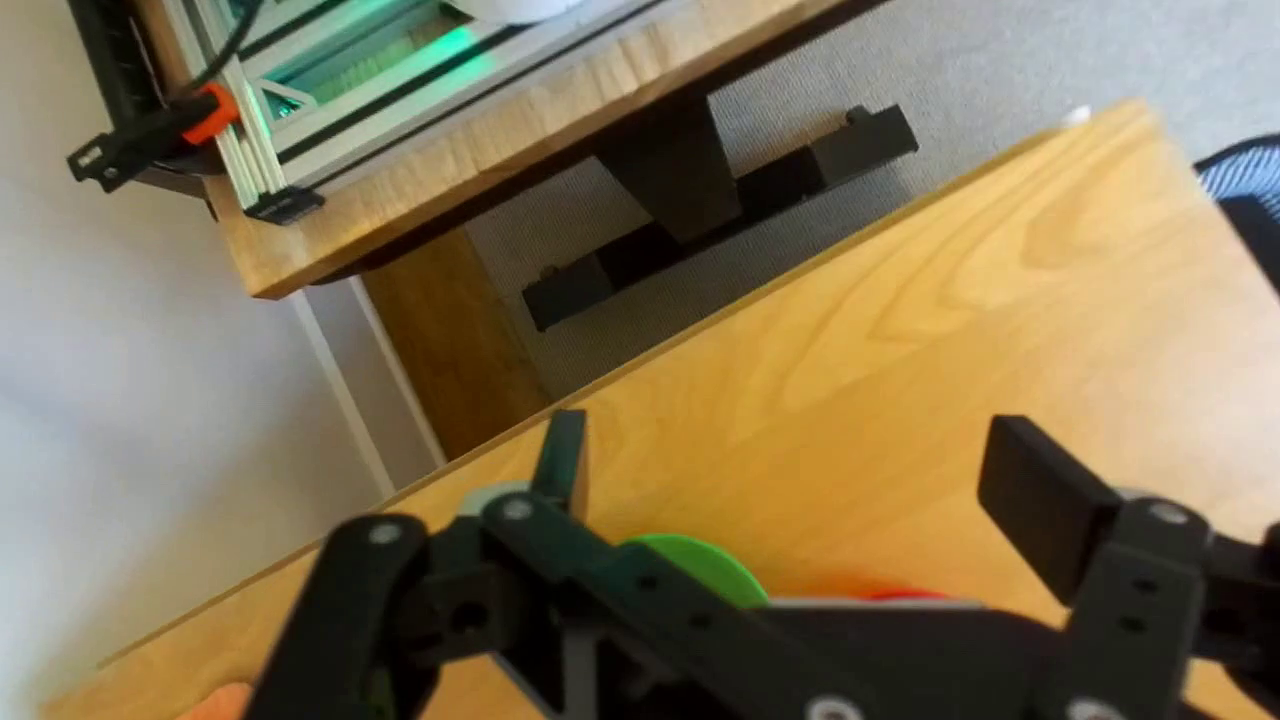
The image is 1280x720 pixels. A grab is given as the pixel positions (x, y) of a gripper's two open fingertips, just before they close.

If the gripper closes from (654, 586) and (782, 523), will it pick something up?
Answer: No

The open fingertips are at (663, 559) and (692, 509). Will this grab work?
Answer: Yes

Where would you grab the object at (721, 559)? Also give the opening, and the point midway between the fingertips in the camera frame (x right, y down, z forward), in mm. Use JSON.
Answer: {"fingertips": [[665, 527], [769, 586]], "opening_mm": 68, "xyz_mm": [41, 112, 423]}

